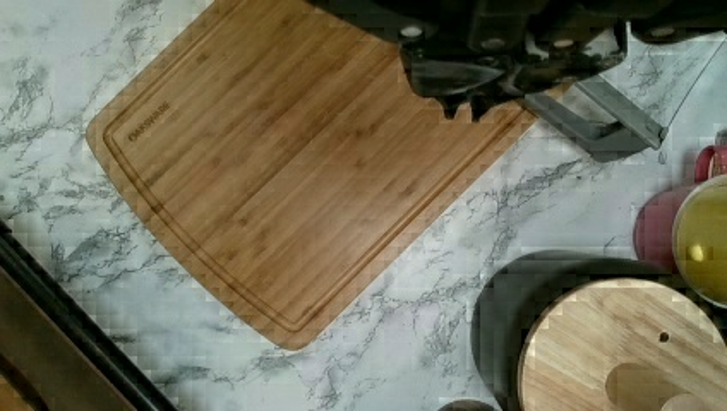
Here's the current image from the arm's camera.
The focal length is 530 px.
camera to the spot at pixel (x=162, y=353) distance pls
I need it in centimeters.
50.9
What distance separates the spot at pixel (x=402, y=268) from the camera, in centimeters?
51.4
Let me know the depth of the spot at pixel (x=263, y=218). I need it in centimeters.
49.8
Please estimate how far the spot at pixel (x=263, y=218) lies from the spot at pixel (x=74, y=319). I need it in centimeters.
18.8
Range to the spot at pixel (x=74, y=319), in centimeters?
47.6
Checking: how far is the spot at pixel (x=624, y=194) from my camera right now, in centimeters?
51.3
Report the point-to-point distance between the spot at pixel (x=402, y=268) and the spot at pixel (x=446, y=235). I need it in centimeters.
5.4
